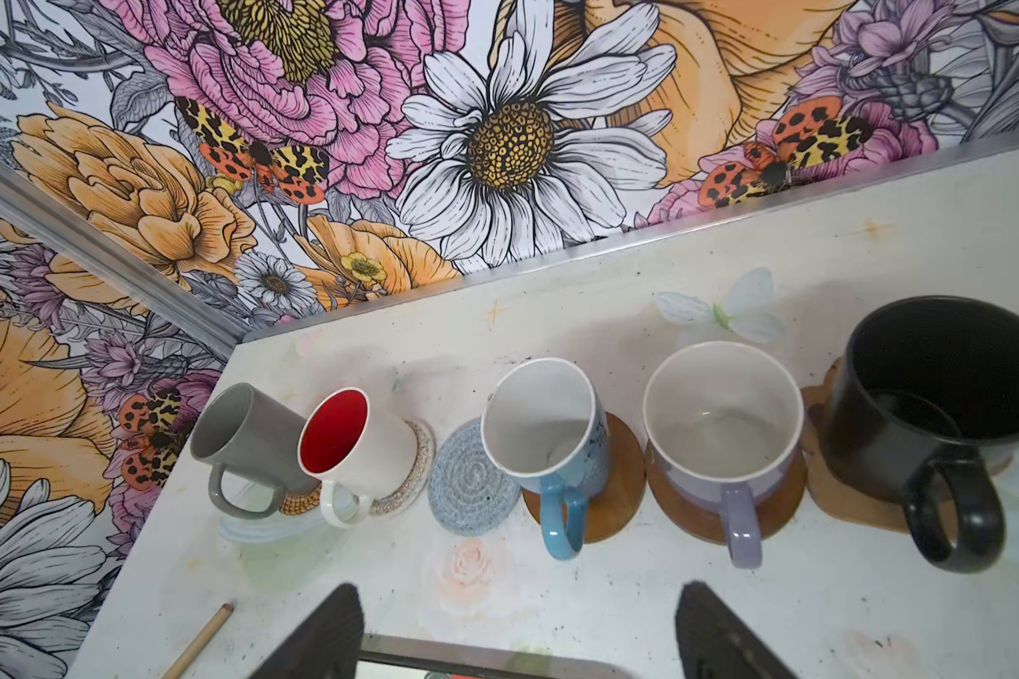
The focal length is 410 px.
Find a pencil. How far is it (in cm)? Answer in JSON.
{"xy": [184, 662], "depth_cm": 42.5}
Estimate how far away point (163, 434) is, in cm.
67.6
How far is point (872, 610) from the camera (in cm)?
24.9
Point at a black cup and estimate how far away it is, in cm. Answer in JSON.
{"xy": [948, 390], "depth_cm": 25.2}
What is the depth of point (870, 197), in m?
0.385
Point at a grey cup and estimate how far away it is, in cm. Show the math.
Pixel: (248, 440)
Edge pixels: (228, 388), (278, 507)
Size in the image = √((278 - 228)² + (507 - 388)²) = 129 px
Actual size ≈ 13.1 cm
Depth = focal length · actual size / size in the image = 410 · 13.1 / 129 = 41.6 cm
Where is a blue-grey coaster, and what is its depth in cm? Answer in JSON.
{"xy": [466, 485], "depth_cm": 39.9}
